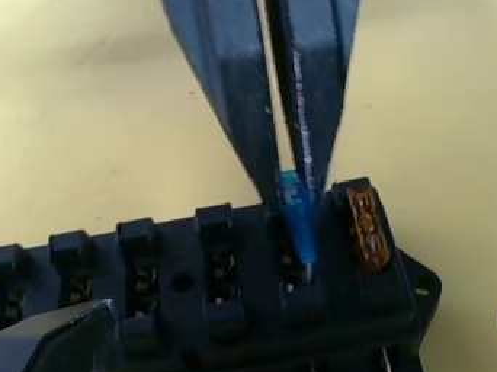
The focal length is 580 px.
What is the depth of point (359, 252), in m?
0.113
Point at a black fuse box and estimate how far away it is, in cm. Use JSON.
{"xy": [205, 310], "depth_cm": 11.0}
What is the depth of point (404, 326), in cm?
11.0
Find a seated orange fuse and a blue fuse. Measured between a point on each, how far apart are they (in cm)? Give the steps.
Seated orange fuse: pixel (365, 227), depth ≈ 11.2 cm
Blue fuse: pixel (300, 231), depth ≈ 11.2 cm
Difference in the image plane ≈ 1.3 cm
Depth difference = 11.2 - 11.2 = 0.0 cm
Distance = √(difference in the image plane² + depth difference²) = √(1.3² + 0.0²) = 1.3 cm
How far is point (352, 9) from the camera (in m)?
0.092
